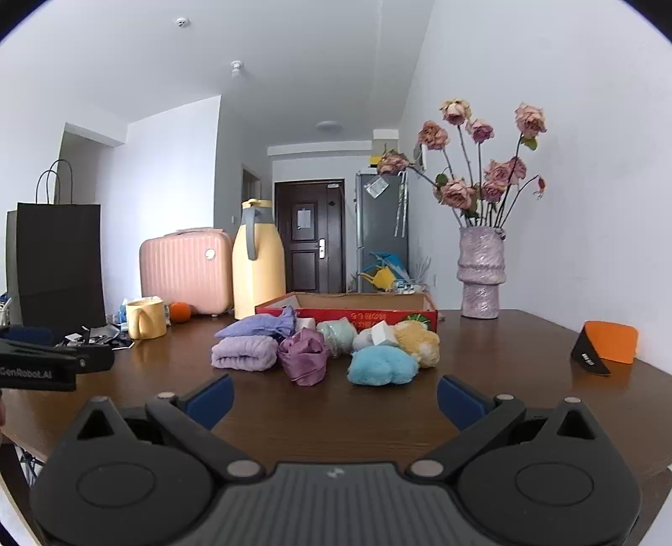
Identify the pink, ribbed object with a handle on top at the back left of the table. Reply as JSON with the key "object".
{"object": "suitcase"}
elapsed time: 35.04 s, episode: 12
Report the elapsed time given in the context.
The elapsed time is 35.04 s.
What's the distance to the yellow plush at (418, 340) from the camera position?
around 42.2 cm
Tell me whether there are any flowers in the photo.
Yes, there are.
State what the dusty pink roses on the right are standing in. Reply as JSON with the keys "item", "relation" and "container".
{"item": "roses", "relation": "in", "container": "vase"}
Say how far the spot at (256, 326) is from the purple scrunchie at (303, 355).
around 12.3 cm
Find the real distance, not the image one, between the light blue plush at (381, 366) and the yellow plush at (418, 340).
around 8.0 cm
At what distance from the camera does the spot at (256, 326) appear?
around 46.8 cm
